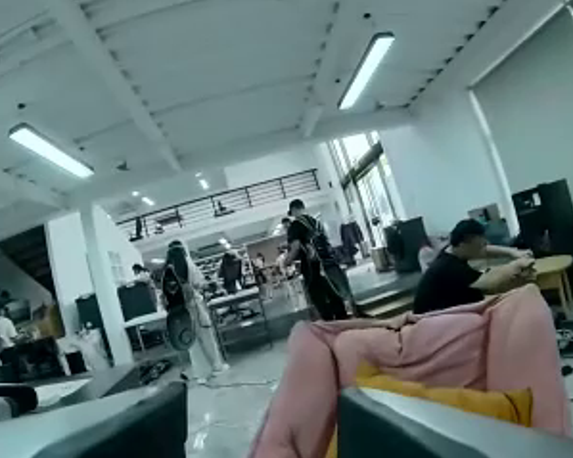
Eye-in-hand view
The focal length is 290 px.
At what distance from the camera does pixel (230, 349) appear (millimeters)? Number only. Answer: 3754
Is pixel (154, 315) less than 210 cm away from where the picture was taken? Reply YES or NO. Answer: NO
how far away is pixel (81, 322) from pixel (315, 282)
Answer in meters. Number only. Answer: 3.56
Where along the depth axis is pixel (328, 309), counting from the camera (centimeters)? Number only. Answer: 320
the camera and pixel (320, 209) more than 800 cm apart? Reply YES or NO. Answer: NO
